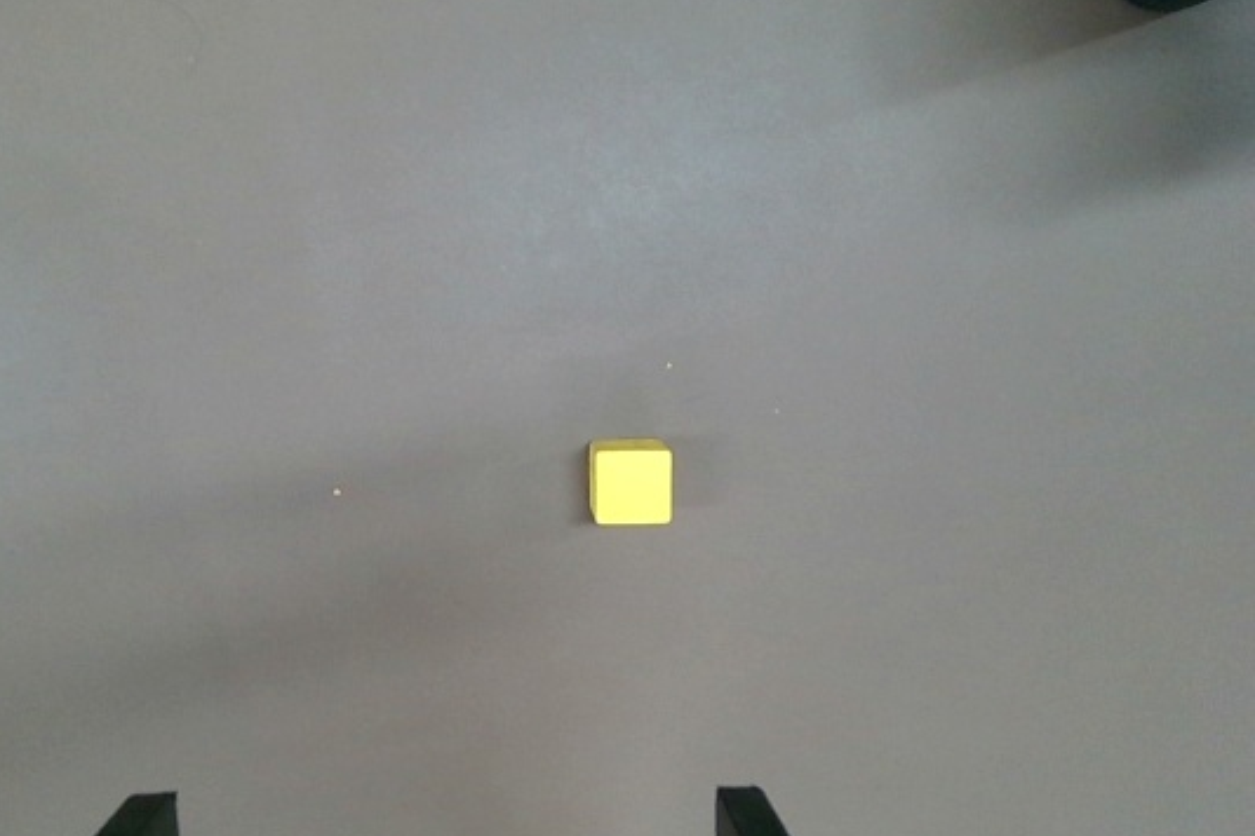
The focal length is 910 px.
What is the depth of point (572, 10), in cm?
58.1
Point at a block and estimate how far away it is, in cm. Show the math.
Pixel: (633, 482)
Opposite edges: (631, 440), (631, 527)
Span in the image = 527 - 440 = 87 px
Physical span ≈ 5.7 cm
Depth = focal length · physical span / span in the image = 910 · 5.7 / 87 = 59.6 cm
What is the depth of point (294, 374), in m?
0.63
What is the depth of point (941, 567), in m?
0.65
